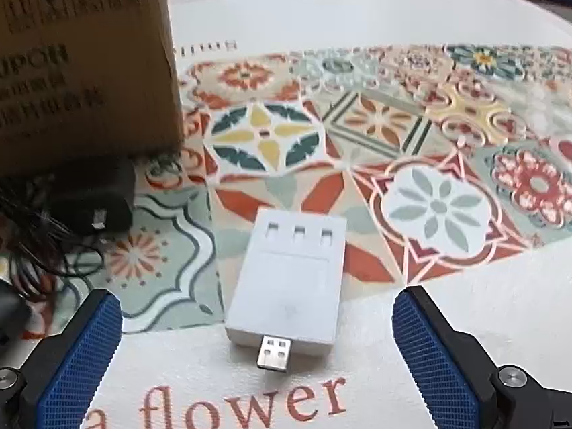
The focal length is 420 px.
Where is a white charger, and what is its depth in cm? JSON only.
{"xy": [284, 309], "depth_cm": 17.2}
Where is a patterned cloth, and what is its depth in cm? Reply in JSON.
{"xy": [456, 158], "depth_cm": 27.1}
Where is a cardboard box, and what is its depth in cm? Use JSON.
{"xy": [34, 60], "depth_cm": 21.9}
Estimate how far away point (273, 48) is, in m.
0.424
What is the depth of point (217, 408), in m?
0.155
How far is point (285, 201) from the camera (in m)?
0.247
